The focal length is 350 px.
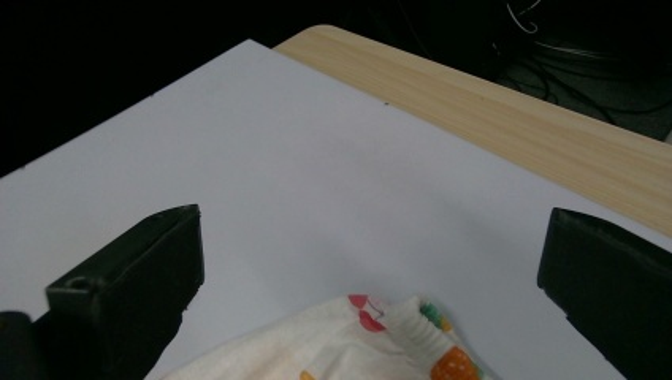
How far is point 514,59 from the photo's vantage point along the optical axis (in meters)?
1.280

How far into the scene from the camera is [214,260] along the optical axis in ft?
0.692

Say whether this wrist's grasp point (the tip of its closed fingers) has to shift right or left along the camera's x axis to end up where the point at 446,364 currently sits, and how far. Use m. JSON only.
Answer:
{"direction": "right", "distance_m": 0.038}

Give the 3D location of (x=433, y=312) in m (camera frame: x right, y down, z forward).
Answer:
(0.044, 0.056, 0.155)

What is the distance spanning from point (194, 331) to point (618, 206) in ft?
0.867

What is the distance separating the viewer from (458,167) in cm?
22.6

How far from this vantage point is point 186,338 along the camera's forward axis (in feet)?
0.599

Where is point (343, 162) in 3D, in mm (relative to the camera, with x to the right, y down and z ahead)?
(5, -20, 245)

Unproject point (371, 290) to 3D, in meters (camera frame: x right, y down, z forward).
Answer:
(0.019, 0.054, 0.183)

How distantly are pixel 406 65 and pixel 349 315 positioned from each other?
0.264 m

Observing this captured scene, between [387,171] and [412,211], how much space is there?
0.118ft

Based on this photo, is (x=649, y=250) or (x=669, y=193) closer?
(x=649, y=250)

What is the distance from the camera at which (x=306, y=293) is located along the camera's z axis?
188 millimetres

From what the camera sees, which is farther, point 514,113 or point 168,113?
point 168,113

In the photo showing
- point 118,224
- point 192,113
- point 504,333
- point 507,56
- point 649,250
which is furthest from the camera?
point 507,56

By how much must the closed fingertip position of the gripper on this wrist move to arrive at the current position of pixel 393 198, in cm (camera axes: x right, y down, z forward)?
(2.8, -0.1, 10.6)

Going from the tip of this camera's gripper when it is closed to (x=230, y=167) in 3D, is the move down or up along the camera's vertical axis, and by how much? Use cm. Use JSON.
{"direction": "up", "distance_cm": 2.4}

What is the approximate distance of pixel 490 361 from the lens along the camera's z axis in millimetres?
154

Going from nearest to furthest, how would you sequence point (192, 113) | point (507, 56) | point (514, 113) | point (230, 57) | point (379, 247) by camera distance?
point (379, 247) < point (514, 113) < point (192, 113) < point (230, 57) < point (507, 56)

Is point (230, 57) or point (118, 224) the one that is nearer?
point (118, 224)

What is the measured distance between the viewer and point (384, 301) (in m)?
0.179

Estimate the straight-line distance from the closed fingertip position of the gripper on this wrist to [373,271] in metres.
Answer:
0.088

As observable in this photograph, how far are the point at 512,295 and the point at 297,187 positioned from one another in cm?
14.3

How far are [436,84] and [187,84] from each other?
244 mm

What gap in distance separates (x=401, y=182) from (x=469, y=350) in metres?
0.105

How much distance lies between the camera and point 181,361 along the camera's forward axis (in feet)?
0.575

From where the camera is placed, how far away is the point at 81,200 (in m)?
0.264
